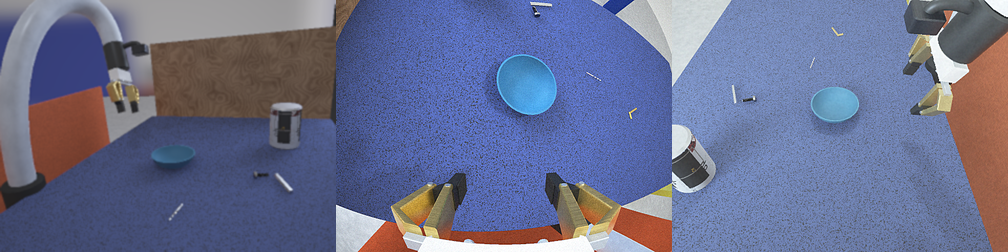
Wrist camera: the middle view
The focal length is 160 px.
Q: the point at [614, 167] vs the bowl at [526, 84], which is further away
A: point at [614, 167]
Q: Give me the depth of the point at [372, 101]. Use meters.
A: 0.219
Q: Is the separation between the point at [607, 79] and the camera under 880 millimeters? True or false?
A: True.
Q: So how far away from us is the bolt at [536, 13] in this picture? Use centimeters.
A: 30.7
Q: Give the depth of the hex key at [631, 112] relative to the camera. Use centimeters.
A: 36.5
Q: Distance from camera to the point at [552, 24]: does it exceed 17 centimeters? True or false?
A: True.
